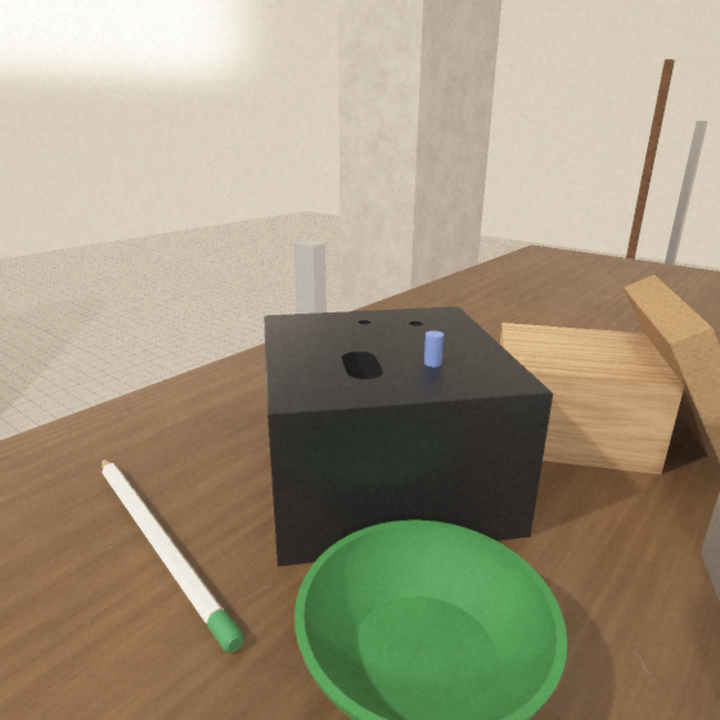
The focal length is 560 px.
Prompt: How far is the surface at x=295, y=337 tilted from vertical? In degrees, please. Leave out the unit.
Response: 90

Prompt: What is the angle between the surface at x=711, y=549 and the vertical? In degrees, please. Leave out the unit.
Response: 0

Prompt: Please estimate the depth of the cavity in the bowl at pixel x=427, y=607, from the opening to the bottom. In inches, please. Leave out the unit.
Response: 0.8

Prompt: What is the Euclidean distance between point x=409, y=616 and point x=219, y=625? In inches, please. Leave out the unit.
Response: 2.5

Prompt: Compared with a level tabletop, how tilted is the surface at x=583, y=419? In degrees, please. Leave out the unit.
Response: 90

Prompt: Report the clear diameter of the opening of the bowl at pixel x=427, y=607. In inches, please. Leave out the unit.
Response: 3.0

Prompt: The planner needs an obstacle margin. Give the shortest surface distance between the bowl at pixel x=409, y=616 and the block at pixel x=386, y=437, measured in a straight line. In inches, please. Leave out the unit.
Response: 0.5

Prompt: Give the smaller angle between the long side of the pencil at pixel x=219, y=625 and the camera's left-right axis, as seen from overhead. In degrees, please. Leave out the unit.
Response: 50

